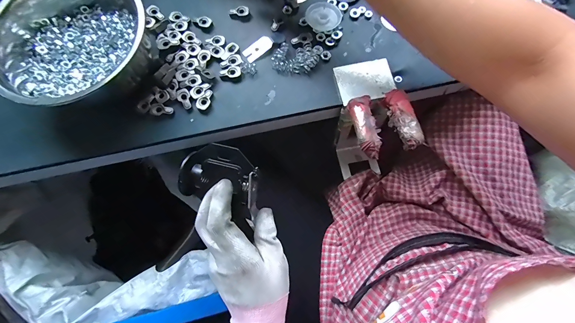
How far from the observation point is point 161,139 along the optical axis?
13.59 inches

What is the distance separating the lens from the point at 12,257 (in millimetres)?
408

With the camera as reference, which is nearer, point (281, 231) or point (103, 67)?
point (103, 67)

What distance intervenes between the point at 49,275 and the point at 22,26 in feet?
1.215

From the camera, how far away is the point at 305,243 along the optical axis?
1.514 ft

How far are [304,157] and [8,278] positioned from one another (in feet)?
1.603

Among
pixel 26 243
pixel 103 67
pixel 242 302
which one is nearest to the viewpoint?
pixel 242 302

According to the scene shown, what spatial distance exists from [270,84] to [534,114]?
281 mm

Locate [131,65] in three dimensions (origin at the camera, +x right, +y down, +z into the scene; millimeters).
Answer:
(-195, -121, 332)

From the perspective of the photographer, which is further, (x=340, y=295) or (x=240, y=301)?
(x=340, y=295)

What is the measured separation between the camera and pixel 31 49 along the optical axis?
0.336 m

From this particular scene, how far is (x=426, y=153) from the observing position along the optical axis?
0.464m

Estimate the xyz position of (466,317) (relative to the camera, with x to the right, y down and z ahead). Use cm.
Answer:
(13.6, 11.8, 20.0)

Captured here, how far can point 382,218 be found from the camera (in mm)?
423

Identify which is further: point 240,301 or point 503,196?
point 503,196

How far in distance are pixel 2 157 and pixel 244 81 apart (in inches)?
12.66

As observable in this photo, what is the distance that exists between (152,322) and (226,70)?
14.41 inches

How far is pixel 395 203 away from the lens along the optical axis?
0.432 m

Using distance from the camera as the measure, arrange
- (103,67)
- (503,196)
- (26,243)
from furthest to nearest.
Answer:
(26,243) > (503,196) > (103,67)

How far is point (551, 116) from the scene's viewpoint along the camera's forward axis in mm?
226

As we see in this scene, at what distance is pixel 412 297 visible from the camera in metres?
0.251

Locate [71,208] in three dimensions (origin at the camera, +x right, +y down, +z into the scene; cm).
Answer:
(-45.1, 9.8, 55.4)

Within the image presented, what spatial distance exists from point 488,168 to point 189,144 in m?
0.440
